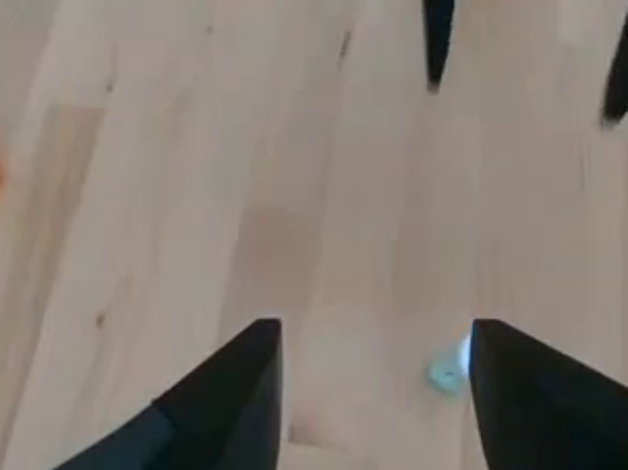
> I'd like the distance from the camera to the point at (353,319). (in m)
0.385 meters
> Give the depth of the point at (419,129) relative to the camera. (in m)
0.435 meters
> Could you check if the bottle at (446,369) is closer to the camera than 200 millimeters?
no
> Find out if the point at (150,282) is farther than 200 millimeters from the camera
yes
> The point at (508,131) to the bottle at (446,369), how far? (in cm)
16.4 centimeters
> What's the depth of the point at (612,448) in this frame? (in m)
0.067 meters
